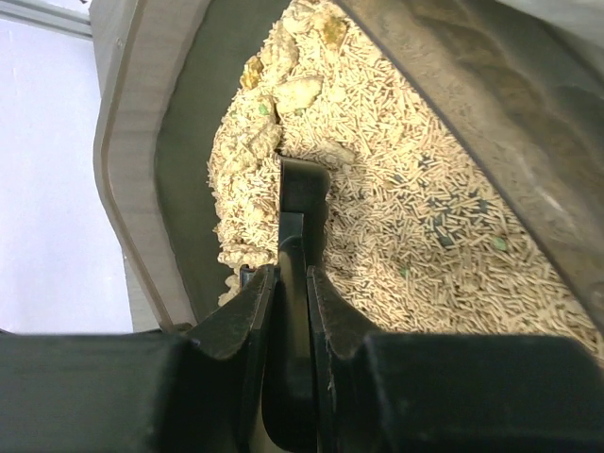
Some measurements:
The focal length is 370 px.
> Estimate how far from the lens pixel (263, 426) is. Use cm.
8.8
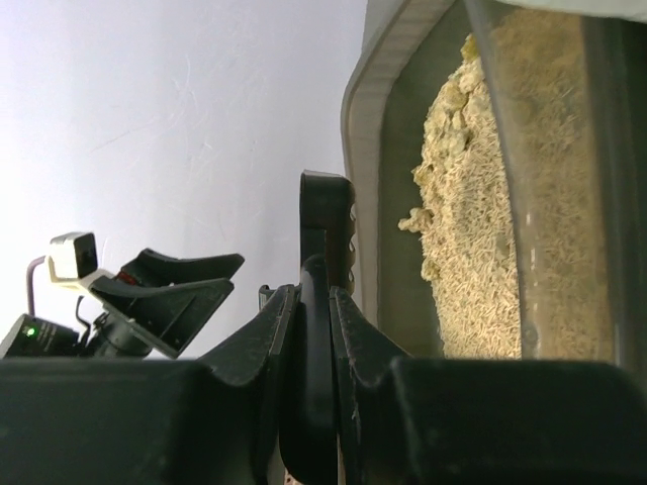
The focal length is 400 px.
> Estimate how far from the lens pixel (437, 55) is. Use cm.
34.2
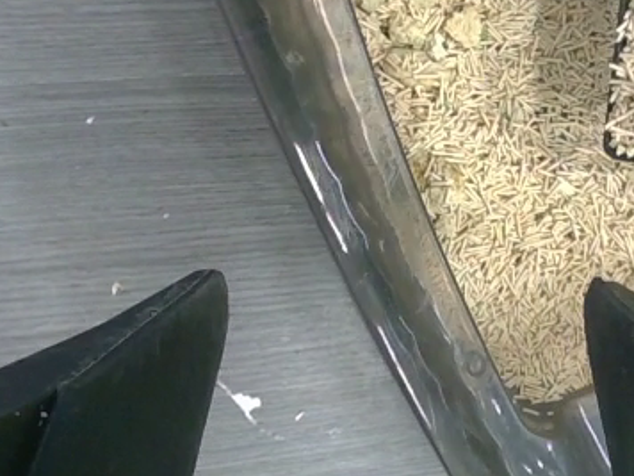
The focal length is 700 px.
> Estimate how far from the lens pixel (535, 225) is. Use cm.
28.0
